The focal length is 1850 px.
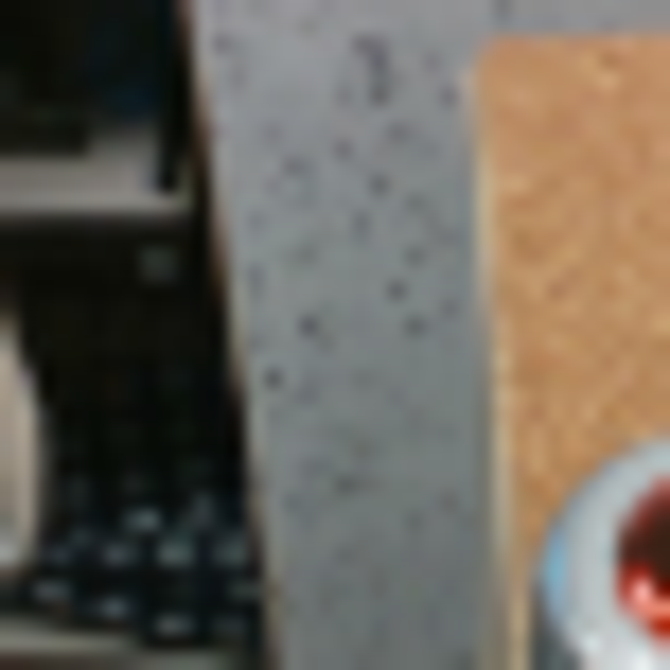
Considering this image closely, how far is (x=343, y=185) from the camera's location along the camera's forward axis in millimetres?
1211

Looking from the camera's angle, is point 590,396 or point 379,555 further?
point 379,555

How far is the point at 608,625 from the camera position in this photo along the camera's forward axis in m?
0.284

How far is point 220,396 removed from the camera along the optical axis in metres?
2.011

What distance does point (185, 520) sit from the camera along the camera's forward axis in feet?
6.156

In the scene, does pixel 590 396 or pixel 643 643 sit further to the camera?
pixel 590 396

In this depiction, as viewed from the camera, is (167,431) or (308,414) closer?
(308,414)

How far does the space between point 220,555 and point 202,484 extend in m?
0.102

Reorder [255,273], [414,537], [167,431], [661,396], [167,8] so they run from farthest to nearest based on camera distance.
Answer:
[167,431] > [167,8] > [414,537] > [255,273] > [661,396]

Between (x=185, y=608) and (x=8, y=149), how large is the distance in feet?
1.680

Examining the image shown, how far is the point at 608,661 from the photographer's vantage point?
11.04 inches

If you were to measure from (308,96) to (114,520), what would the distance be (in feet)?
2.673

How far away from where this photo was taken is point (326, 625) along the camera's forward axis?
146.2 centimetres

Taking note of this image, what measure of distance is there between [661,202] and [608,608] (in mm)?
158

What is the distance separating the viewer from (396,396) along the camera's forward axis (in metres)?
1.321

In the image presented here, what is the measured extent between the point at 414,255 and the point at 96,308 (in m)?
0.550

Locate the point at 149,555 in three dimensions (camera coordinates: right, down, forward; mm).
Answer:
(-183, 220, 1842)

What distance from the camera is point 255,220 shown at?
1.226 meters

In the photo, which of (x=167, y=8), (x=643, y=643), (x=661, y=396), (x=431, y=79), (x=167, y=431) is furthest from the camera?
(x=167, y=431)

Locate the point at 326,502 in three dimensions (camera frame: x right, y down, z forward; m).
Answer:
(-0.007, 0.125, 1.380)

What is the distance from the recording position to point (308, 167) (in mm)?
1201

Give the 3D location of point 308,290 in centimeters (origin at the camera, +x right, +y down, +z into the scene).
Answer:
(-1.8, -3.0, 126.2)

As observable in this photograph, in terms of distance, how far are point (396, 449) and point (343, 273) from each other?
0.164 metres
